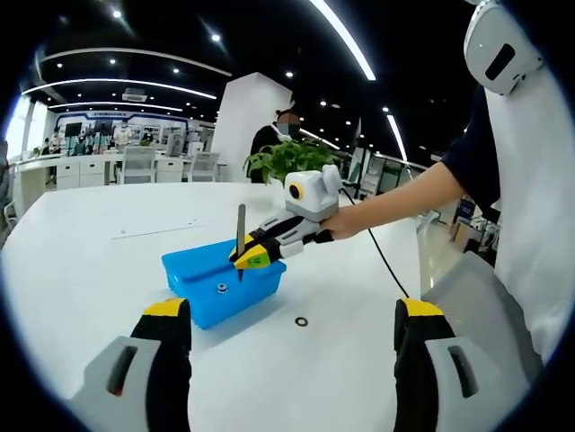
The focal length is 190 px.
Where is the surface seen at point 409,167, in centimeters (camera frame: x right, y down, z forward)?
(347.6, -143.1, 469.8)

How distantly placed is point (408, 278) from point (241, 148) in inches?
125.33

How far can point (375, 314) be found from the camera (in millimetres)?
281

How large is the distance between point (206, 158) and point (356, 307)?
291.0cm

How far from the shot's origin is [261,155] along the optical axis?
827 mm

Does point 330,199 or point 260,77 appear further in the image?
point 260,77

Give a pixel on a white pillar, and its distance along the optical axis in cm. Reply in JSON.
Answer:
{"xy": [244, 126], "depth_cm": 296.3}

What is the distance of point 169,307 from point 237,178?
125.66 inches

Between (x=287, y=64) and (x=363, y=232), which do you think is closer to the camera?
(x=363, y=232)

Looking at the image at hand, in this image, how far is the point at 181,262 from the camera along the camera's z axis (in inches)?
10.16

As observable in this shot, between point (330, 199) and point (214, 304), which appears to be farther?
point (330, 199)

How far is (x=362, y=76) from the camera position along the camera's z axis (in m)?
2.542

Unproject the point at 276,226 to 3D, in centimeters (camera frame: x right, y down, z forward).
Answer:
(-2.4, 1.5, 29.3)

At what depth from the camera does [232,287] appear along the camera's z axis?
0.285 meters

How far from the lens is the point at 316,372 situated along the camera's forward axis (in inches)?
6.47

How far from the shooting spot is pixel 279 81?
3.272 m

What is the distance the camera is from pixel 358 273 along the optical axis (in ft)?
1.390

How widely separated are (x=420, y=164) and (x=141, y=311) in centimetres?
613.8
